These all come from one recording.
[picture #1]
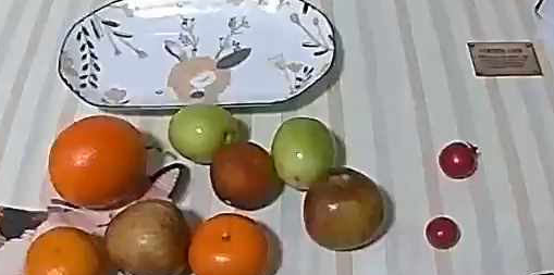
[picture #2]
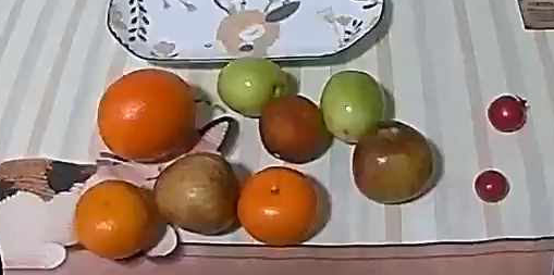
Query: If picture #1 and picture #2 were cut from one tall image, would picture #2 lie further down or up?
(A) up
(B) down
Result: (B) down
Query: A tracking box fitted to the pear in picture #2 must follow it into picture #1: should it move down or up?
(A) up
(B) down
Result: (B) down
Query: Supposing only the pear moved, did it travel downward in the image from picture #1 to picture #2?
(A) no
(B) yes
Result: (A) no
